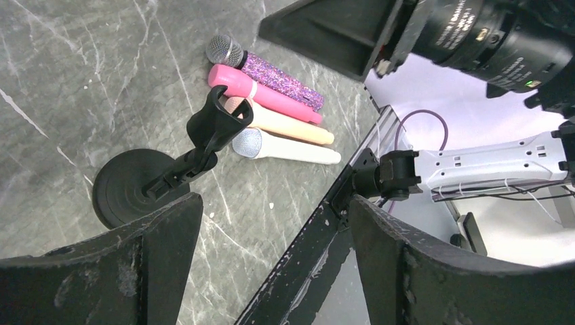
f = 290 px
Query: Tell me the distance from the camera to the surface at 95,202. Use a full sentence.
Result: The camera sees the surface at 95,202 at a depth of 33.0 cm.
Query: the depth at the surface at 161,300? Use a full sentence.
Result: The estimated depth of the surface at 161,300 from the camera is 10.3 cm.
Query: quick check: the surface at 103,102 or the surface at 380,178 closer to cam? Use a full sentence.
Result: Weighing the surface at 103,102 against the surface at 380,178 for camera distance, the nearer is the surface at 103,102.
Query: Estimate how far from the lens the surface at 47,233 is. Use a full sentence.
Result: Seen from the camera, the surface at 47,233 lies at a depth of 30.5 cm.
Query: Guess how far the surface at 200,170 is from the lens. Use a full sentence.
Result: The surface at 200,170 appears at a camera distance of 23.1 cm.
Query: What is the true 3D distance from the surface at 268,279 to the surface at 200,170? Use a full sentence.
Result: distance from the surface at 268,279 to the surface at 200,170 is roughly 28.9 cm
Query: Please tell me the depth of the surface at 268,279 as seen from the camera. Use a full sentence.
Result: The camera sees the surface at 268,279 at a depth of 45.8 cm.
